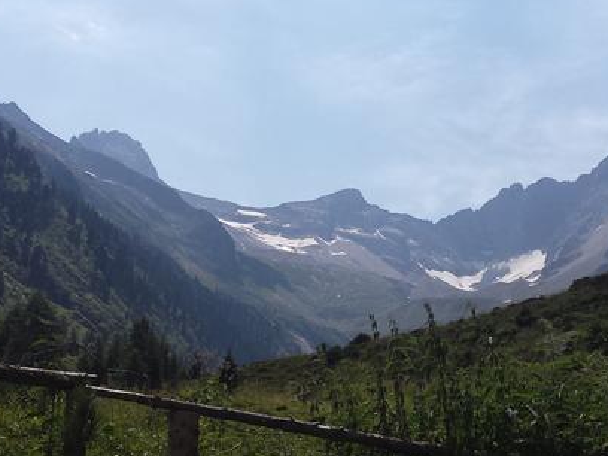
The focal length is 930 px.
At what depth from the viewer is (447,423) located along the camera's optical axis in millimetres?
8593

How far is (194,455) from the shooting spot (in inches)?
285

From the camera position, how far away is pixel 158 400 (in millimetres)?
7249

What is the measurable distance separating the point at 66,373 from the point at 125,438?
16.7 ft

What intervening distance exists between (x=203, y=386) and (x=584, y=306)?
53414 millimetres

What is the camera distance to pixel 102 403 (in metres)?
7.71

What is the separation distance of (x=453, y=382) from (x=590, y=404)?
1377 millimetres

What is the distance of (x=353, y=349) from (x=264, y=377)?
21.1 feet

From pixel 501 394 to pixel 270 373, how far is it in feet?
181

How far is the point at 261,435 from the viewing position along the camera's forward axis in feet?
30.6

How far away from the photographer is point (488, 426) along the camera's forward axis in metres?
8.50

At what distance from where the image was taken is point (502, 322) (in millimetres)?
62277

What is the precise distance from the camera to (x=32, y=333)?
935cm

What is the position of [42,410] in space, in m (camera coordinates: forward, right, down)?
(6.51, -1.77, 1.24)

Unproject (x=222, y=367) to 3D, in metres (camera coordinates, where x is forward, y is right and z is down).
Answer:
(40.50, -3.43, 5.97)

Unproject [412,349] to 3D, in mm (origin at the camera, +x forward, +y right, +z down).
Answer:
(10662, 1249, 1390)

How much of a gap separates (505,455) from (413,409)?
147 cm

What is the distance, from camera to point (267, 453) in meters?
8.77
